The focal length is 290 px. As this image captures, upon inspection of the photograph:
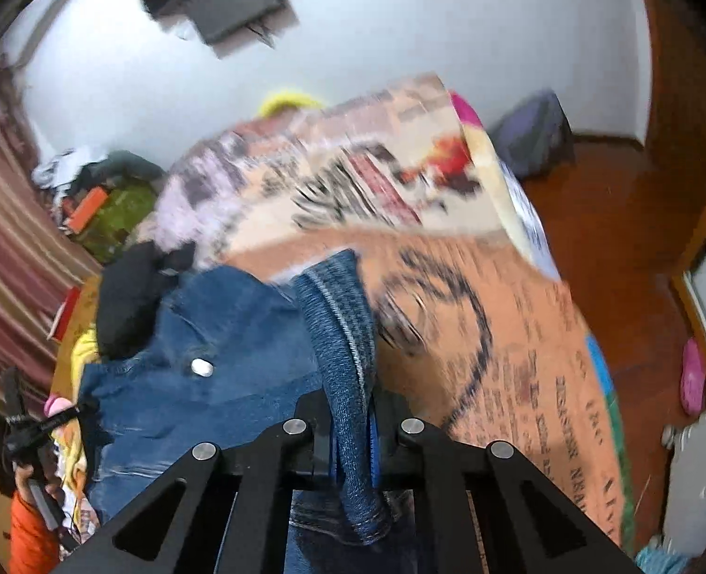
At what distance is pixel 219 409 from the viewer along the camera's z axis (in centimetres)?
22.7

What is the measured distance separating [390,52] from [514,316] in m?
1.283

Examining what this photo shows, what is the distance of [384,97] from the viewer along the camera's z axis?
1.761 feet

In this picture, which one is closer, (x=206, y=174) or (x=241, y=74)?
(x=206, y=174)

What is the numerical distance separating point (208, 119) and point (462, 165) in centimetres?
135.0

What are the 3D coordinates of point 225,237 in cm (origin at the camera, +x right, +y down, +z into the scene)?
(-17.3, -6.8, 36.5)

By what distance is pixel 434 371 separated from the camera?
186 millimetres

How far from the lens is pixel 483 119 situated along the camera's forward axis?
1177mm

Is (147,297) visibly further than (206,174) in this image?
No

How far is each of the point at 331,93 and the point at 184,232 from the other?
101.9 centimetres

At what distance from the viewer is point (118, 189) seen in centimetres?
116.9

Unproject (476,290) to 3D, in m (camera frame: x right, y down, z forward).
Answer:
(0.103, 0.002, 0.226)

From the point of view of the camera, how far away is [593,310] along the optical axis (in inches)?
26.43

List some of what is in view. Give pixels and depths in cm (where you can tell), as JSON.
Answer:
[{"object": "metal waist button", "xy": [201, 366], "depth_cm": 27.2}, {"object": "white wall", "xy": [402, 44]}, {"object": "printed bedspread", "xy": [519, 355], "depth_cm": 18.9}]

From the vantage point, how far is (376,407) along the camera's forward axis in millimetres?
87

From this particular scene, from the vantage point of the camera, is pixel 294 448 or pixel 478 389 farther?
pixel 478 389

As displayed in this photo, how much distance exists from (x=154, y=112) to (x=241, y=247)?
1.483 m

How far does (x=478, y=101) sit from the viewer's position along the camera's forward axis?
3.606 ft
